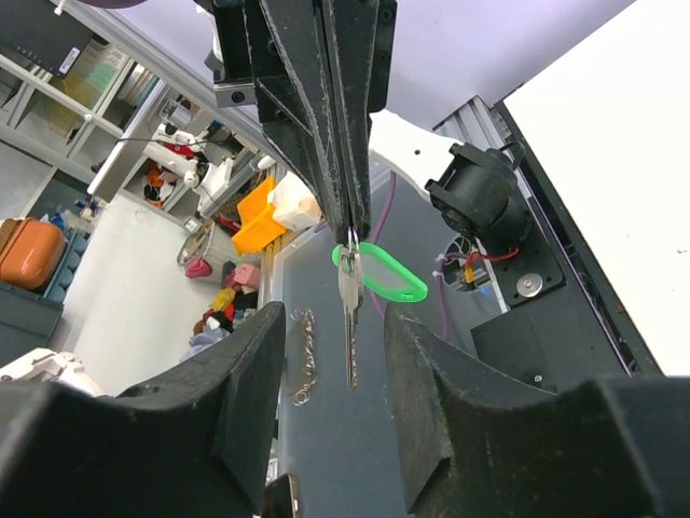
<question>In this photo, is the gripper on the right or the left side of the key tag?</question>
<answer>left</answer>
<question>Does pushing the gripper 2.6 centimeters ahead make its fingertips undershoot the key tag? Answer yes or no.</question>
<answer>no</answer>
